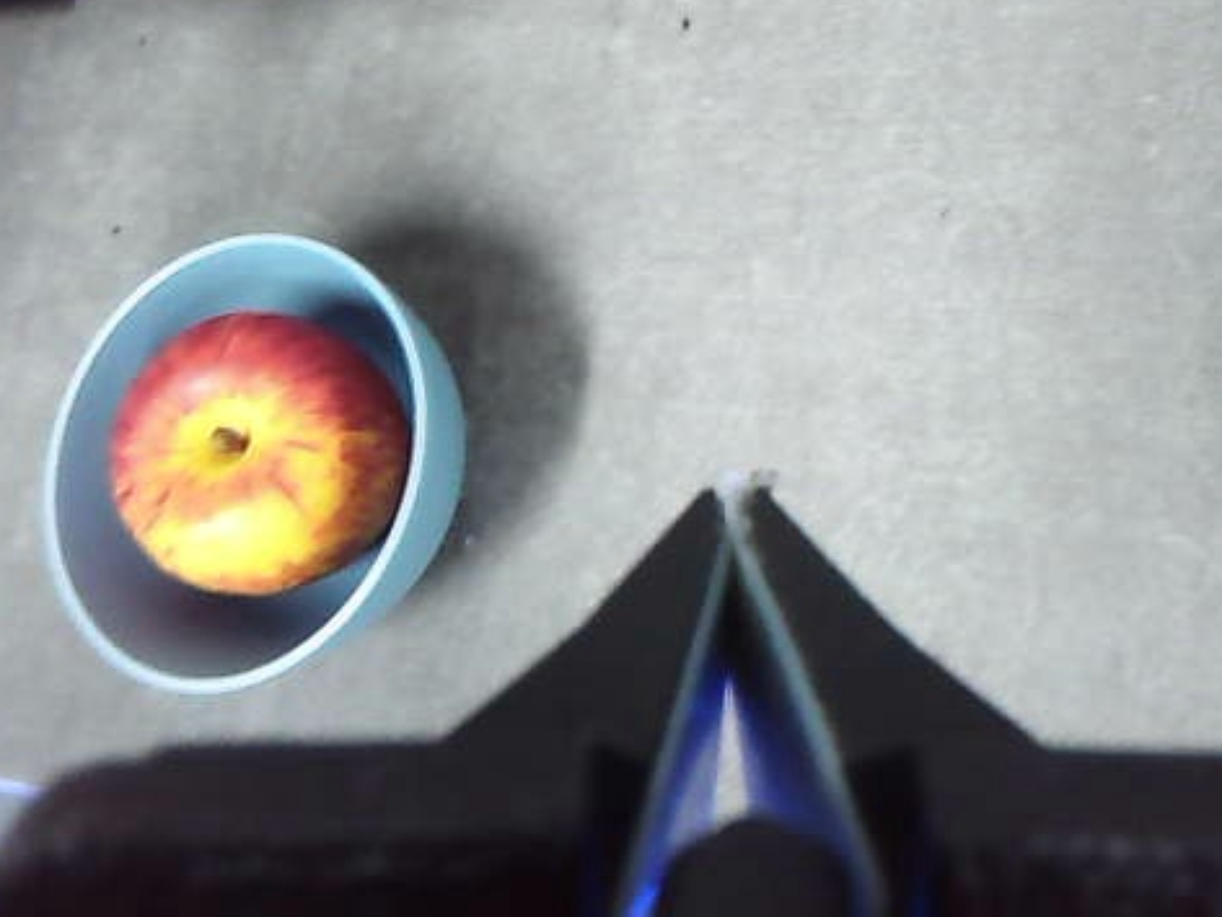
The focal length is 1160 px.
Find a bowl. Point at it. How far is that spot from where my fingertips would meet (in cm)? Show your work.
Where the fingertips would meet: pixel (736, 517), depth ≈ 13.4 cm
Bowl: pixel (179, 638), depth ≈ 32.0 cm
Forward = object depth − fingertip depth = 32.0 − 13.4 = 18.6 cm
Right of the fingertips ≈ -15.2 cm
Down from the fingertips ≈ 6.9 cm
Distance = √(forward² + right² + down²) = √(18.6² + (-15.2)² + 6.9²) = 25.0 cm
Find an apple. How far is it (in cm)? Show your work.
Pixel: (260, 436)
Edge pixels: (156, 356), (356, 555)
Span in pixels = √((356 − 156)² + (555 − 356)²) = 282 px
True span ≈ 7.6 cm
Depth = focal length × true span ÷ span in pixels = 1160 × 7.6 ÷ 282 = 31.3 cm
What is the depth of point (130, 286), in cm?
40.9
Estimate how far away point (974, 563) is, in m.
0.302
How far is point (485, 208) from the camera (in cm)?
37.3
